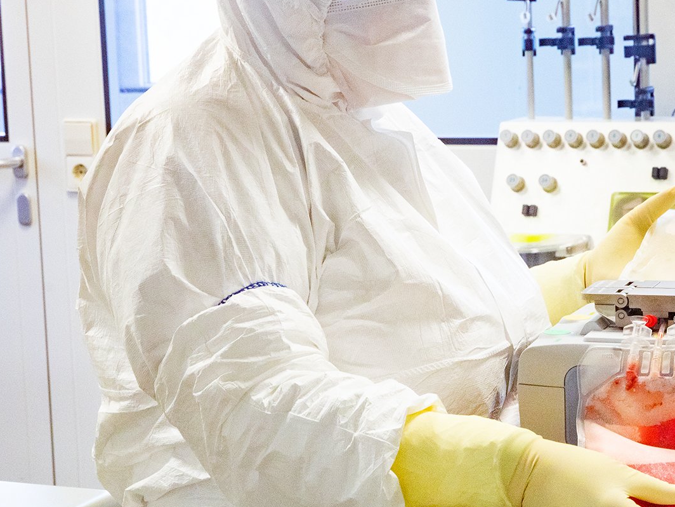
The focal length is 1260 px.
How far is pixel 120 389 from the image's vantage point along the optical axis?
1224mm

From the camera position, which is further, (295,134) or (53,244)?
(53,244)

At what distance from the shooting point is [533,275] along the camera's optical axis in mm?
1682

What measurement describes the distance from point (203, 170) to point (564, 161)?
4.92 ft

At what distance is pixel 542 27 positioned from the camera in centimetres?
284

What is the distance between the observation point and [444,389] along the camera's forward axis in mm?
1222

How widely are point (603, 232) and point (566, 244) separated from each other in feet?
0.45

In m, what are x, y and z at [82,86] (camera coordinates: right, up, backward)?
(-0.67, 0.44, -3.38)

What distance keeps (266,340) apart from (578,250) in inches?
55.3

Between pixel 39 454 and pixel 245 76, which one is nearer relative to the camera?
pixel 245 76

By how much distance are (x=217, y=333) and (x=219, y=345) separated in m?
0.01

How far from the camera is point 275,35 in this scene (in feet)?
4.08

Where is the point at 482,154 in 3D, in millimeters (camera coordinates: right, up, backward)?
(346, 235, -2991)

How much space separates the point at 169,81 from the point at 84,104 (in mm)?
2218

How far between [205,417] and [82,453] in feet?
8.45

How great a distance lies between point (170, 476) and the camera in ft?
4.00

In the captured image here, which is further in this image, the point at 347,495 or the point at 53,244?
the point at 53,244

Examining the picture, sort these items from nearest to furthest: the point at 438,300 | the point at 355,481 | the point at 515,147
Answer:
the point at 355,481, the point at 438,300, the point at 515,147

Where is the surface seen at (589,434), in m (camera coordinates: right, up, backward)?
(0.22, -0.16, -1.10)

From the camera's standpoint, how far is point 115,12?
337 cm

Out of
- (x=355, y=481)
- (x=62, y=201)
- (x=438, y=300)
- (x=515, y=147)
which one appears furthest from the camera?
(x=62, y=201)

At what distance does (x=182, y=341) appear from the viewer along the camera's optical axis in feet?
3.37

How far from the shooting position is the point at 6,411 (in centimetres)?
360
